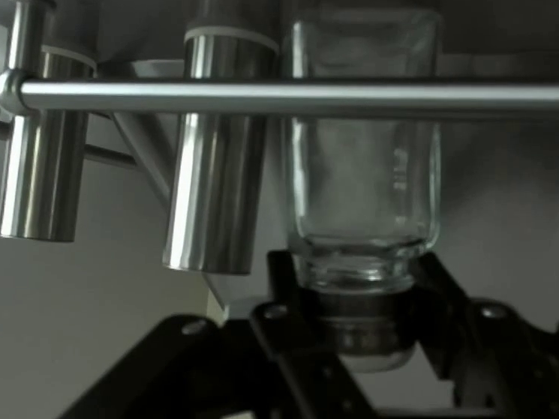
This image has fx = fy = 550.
Give the range difference of the surface at column 99, row 279 relative to the surface at column 362, row 64.
Answer: 31.5 cm
Which has the larger depth value, the surface at column 130, row 163 or the thin rail at column 183, row 96?
Answer: The surface at column 130, row 163
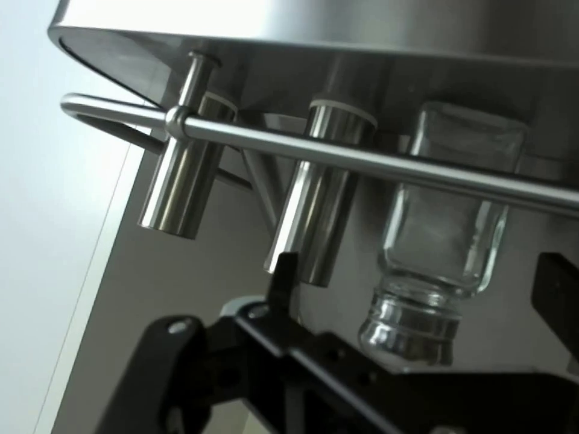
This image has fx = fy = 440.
Give the range difference of the surface at column 34, row 389 relative to the surface at column 351, row 89.
Answer: 22.9 cm
Which has the larger depth value, the surface at column 110, row 78 or the surface at column 434, row 240?
Answer: The surface at column 110, row 78
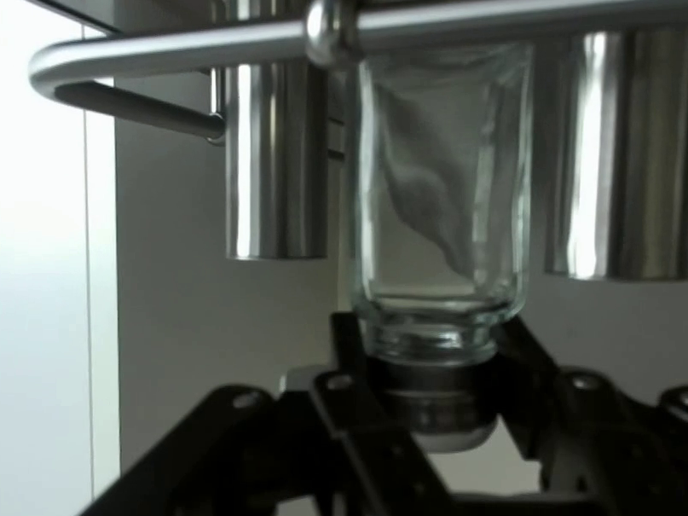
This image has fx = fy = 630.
Give the range difference of the surface at column 471, row 124 relative to the rail at column 523, row 12.
Answer: 2.9 cm
Which has the larger depth value, the surface at column 333, row 408 or the surface at column 521, row 352?
Answer: The surface at column 521, row 352
